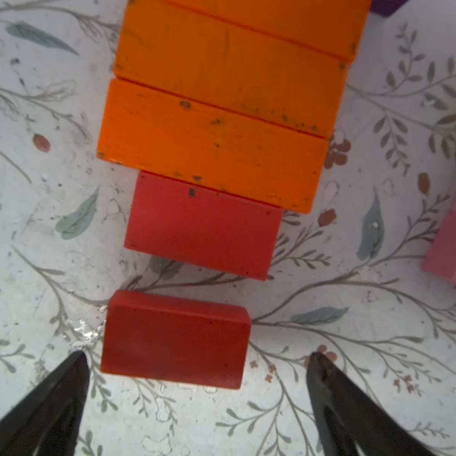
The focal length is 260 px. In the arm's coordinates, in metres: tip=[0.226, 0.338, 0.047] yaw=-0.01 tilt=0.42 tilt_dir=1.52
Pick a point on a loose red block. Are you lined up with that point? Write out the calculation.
Loose red block: at (176, 339)
Going straight down, the gripper lands at: (199, 350)
Error right in the picture: about -0.009 m
Error up in the picture: about 0.005 m
Picture right, in the arm's axes = (cos(yaw), sin(yaw)) = (cos(-0.01), sin(-0.01)) = (1.000, -0.010)
Picture up, in the arm's axes = (-sin(yaw), cos(yaw)) = (0.010, 1.000)
Move = error right * picture right + error up * picture up = -0.009 * (1.000, -0.010) + 0.005 * (0.010, 1.000) = (-0.009, 0.005) m
Target = tip + move = (0.226, 0.338) + (-0.009, 0.005) = (0.217, 0.343) m
Length of the move = sqrt((-0.009)^2 + 0.005^2) = 0.010 m
Lined up (within 0.02 m)? 0.010 < 0.02, so yes
